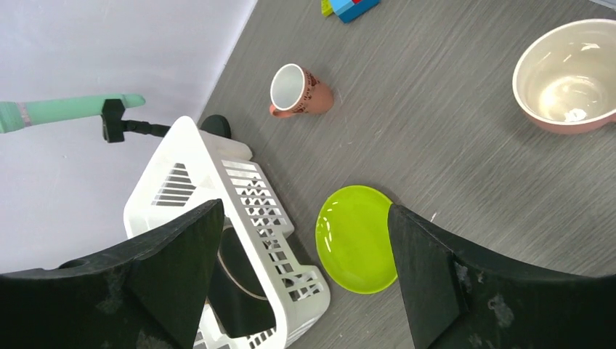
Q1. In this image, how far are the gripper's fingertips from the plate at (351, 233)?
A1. 0.33 meters

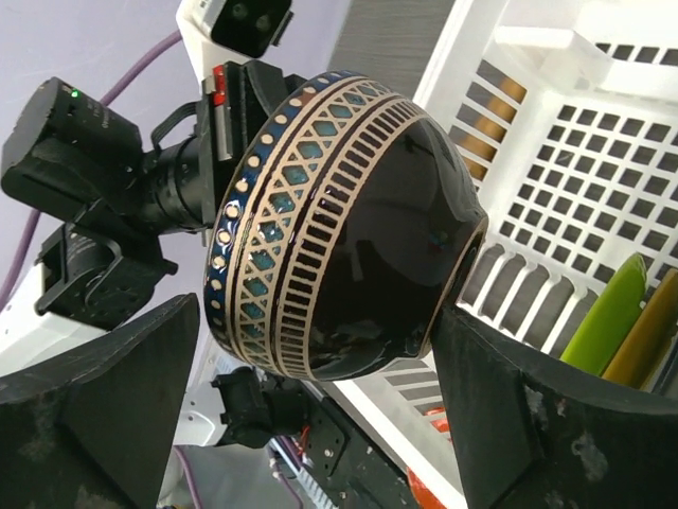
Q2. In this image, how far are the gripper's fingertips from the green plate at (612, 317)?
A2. 0.22 meters

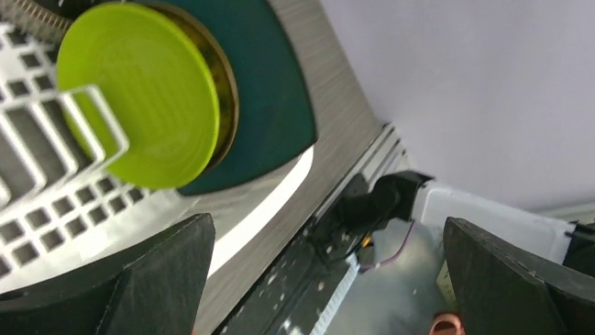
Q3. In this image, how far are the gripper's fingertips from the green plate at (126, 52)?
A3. 0.25 meters

